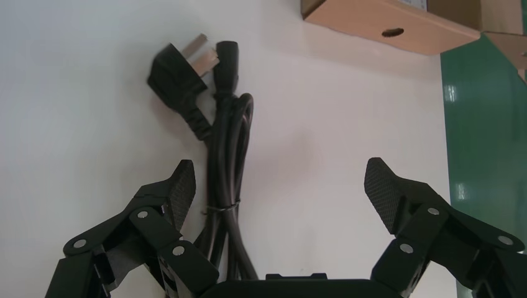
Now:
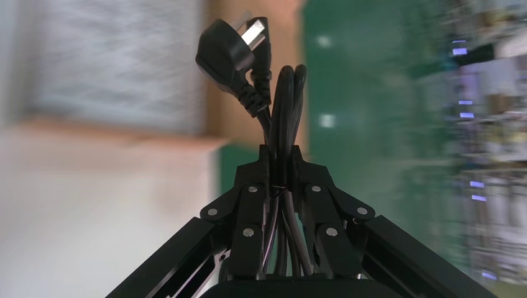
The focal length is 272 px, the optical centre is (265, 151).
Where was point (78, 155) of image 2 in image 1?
[312, 40]
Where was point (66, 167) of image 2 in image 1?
[306, 50]
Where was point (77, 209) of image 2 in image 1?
[316, 87]
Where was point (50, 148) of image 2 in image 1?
[295, 31]
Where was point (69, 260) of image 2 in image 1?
[315, 128]
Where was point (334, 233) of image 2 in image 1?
on the gripper
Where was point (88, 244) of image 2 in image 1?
[324, 118]
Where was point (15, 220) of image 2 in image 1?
[282, 85]
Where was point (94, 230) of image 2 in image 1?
[327, 107]
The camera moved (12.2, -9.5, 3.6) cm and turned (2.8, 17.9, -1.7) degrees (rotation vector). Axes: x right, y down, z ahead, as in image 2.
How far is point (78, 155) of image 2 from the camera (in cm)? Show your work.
In image 1: (312, 40)
Lens distortion: small
With the camera's turn undone = (312, 40) rotated by (-2.8, -17.9, 1.7) degrees = (229, 56)
Parallax in x = 229 - 78 = 151 px
Pixels from centre = 229 - 265 = -36 px
Depth = (focal length · move right - pixels from centre · move ahead) / parallax = (272 · 12.2 - (-36) · 3.6) / 151 = (3318.4 - (-129.6)) / 151 = 3448 / 151 = 22.8 cm
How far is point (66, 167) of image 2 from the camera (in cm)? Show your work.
In image 1: (306, 50)
Lens distortion: small
With the camera's turn undone = (306, 50) rotated by (-2.8, -17.9, 1.7) degrees = (223, 65)
Parallax in x = 223 - 66 = 157 px
Pixels from centre = 223 - 265 = -42 px
Depth = (focal length · move right - pixels from centre · move ahead) / parallax = (272 · 12.2 - (-42) · 3.6) / 157 = (3318.4 - (-151.2)) / 157 = 3469.6 / 157 = 22.1 cm
